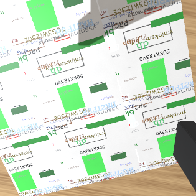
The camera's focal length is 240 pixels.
Which is farther out, point column 17, row 50 or point column 24, row 180?
(A) point column 24, row 180
(B) point column 17, row 50
A
Which is farther out, point column 21, row 28 or point column 82, row 142?
(A) point column 21, row 28
(B) point column 82, row 142
B
Which is farther out, point column 52, row 6 or point column 145, row 148?
(A) point column 52, row 6
(B) point column 145, row 148
B
Point column 111, row 83 is how far from the camera?
(A) 5 centimetres
(B) 11 centimetres
(C) 23 centimetres
(D) 3 centimetres
C
Point column 111, row 83 is how far from point column 24, row 180?
(A) 7 centimetres
(B) 15 centimetres
B
What's the length of the vector from point column 145, row 148 to point column 21, row 28?
(A) 129 centimetres
(B) 66 centimetres
(C) 17 centimetres
(D) 34 centimetres
C
